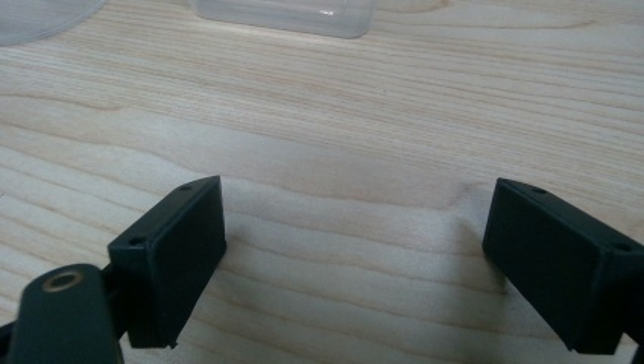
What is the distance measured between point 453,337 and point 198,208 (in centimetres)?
7.4

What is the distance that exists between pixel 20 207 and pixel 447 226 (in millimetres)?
138

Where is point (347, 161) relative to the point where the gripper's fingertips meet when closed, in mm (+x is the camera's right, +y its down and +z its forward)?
(0, -14, 3)

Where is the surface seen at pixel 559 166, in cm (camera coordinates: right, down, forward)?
(8.3, -0.5, 11.4)

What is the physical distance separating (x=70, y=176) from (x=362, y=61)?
11.7cm

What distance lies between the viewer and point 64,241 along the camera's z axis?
0.334 ft

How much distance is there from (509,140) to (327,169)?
67 millimetres

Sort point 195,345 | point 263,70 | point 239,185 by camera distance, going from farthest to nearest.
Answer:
point 263,70
point 239,185
point 195,345

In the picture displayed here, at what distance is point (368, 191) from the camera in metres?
0.110

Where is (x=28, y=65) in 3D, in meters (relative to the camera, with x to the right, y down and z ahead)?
(-0.123, -0.049, 0.138)

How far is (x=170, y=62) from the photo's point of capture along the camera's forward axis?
5.45 inches

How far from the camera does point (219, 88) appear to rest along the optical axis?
5.17 inches

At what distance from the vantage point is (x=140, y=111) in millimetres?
126

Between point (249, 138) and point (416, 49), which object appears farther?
point (416, 49)

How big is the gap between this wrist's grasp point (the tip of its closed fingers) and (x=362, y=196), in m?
0.006

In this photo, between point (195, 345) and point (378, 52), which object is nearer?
point (195, 345)

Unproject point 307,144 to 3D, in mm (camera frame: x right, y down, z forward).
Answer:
(-5, -13, 118)

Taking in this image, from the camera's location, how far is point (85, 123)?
123 millimetres

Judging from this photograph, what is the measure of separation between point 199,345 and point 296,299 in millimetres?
28

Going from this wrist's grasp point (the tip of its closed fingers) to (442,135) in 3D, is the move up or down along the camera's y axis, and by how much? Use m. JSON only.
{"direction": "up", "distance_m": 0.023}

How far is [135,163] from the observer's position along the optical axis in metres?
0.115

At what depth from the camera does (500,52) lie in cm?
14.1

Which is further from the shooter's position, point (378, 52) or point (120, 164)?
point (378, 52)

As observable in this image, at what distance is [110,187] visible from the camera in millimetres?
111

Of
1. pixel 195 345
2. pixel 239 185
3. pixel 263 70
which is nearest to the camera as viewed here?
pixel 195 345

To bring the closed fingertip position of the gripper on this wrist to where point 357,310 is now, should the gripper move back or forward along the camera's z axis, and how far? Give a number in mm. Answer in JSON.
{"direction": "back", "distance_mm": 20}

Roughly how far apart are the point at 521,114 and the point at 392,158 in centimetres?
5.5
